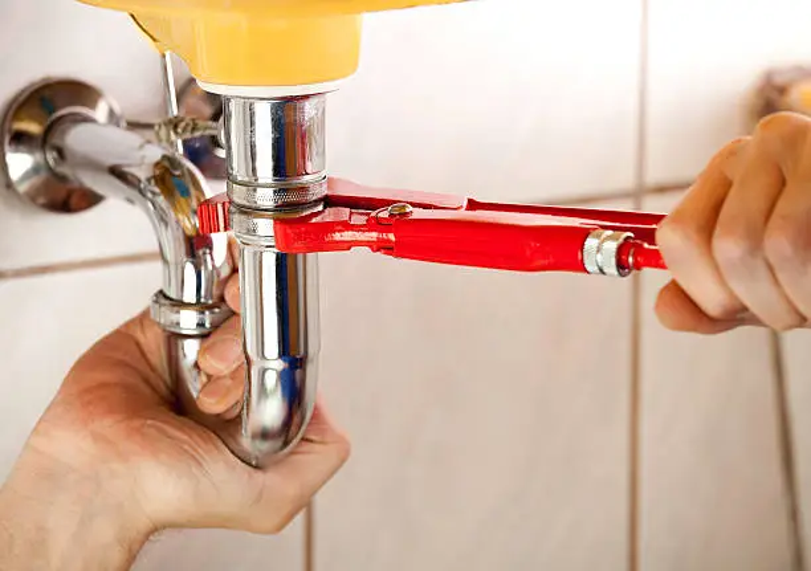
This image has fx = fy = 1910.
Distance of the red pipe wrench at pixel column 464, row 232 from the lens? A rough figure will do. Roughly 81 cm from the viewpoint.
